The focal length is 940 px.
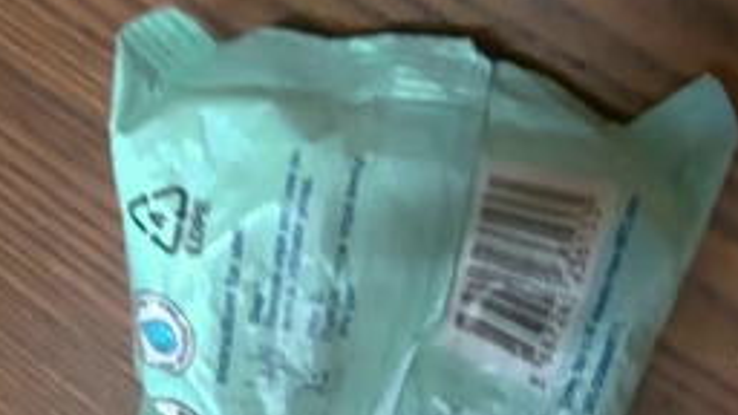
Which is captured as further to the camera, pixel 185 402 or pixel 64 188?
pixel 64 188

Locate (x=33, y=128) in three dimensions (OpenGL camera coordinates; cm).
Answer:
(-6.1, 1.4, -16.3)

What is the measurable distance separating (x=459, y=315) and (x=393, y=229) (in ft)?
0.048

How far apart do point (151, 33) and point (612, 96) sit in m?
0.067

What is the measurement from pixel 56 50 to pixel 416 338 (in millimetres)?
80

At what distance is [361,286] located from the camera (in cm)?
12.6

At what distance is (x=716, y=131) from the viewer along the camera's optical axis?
12.8 centimetres

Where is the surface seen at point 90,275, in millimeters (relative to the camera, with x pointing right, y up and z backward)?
(-52, -13, -169)

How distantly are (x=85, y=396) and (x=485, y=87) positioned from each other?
0.102 m

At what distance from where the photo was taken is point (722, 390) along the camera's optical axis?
14.1cm

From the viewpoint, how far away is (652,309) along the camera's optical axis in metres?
0.125

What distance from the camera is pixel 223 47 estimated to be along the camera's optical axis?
0.137 metres

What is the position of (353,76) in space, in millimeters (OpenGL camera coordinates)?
(-3, 18, -132)

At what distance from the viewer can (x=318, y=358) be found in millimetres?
130

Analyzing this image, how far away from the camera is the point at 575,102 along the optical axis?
0.434 ft

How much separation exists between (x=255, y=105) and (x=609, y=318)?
0.052 m

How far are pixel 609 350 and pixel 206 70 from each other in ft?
0.215

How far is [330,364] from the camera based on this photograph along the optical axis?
13.0 cm

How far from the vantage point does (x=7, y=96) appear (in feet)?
0.532
